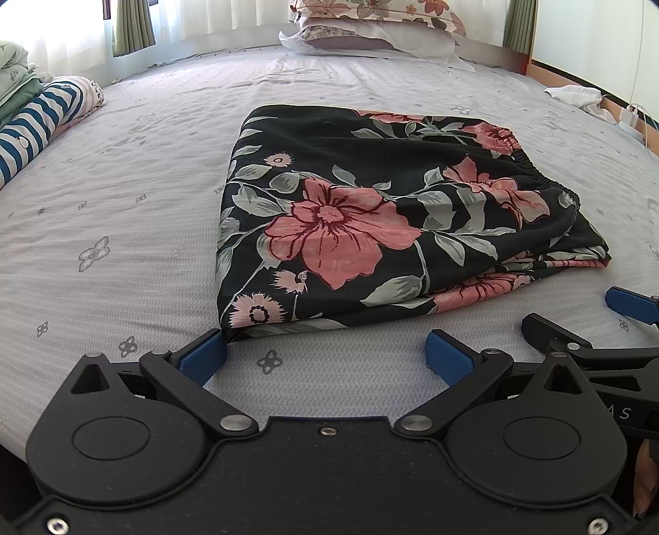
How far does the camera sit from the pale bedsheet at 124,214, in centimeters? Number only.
22.8
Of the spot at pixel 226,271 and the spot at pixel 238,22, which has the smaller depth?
spot at pixel 226,271
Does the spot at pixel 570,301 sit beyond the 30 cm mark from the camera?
no
